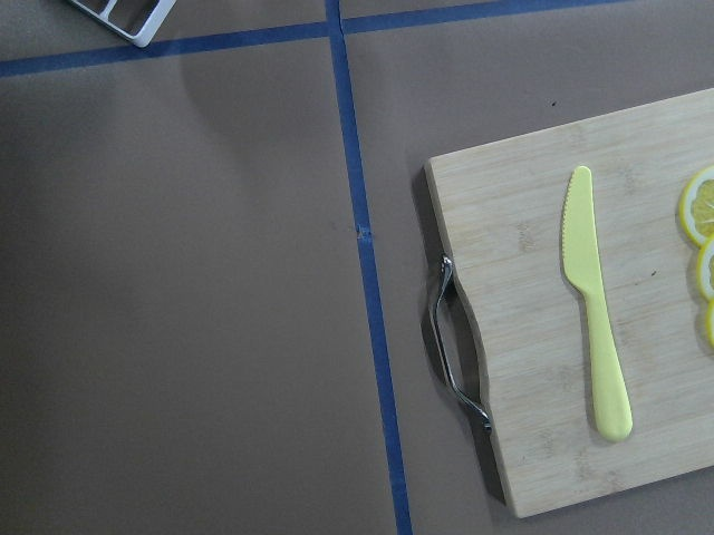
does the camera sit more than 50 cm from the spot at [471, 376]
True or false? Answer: false
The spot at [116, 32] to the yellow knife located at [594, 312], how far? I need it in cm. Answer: 35.3 cm
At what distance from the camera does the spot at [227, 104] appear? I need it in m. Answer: 0.335 m
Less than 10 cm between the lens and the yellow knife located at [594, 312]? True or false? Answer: false
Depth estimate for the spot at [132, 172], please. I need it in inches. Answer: 13.1 in
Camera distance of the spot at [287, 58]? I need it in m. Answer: 0.337 m
